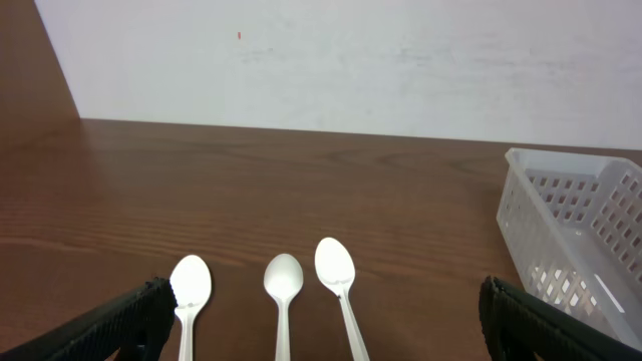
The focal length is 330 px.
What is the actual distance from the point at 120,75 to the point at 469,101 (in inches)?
24.93

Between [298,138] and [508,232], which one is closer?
[508,232]

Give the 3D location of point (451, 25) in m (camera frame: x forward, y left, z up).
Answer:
(0.511, -0.203, 0.245)

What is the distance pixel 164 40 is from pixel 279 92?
21.4 centimetres

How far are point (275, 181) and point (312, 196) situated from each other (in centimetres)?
6.5

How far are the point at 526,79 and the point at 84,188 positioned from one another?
69.8 centimetres

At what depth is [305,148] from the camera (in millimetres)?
556

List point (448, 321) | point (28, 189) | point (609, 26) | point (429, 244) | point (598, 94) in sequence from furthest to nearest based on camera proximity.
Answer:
1. point (598, 94)
2. point (609, 26)
3. point (28, 189)
4. point (429, 244)
5. point (448, 321)

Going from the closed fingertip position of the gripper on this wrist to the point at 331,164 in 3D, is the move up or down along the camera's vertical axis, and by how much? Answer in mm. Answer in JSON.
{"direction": "up", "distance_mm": 59}

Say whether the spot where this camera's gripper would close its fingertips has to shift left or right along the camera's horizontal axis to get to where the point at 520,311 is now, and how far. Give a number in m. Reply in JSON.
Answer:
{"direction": "right", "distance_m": 0.047}

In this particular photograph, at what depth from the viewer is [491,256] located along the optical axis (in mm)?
348

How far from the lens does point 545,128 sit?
58.6 centimetres

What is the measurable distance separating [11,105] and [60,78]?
0.10 meters

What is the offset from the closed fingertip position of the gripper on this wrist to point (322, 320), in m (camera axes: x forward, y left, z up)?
(0.182, 0.000, -0.085)

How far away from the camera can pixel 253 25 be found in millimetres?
534

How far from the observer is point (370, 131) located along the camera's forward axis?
0.61 metres

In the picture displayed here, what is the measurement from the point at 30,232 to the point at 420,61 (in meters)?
0.58

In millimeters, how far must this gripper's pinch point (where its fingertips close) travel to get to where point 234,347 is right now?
199

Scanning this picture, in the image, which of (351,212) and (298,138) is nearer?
(351,212)

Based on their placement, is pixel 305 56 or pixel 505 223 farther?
pixel 305 56

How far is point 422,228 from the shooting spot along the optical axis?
0.39 meters

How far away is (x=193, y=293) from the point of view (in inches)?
11.27

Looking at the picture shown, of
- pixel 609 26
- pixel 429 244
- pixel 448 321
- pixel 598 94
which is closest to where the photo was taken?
pixel 448 321

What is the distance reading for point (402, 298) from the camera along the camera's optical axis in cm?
29.9

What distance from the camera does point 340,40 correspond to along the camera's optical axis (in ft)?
1.75

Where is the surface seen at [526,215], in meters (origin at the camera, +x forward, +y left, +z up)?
(0.317, -0.199, -0.033)

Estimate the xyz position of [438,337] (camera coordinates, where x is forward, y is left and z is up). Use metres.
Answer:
(0.266, -0.095, -0.129)
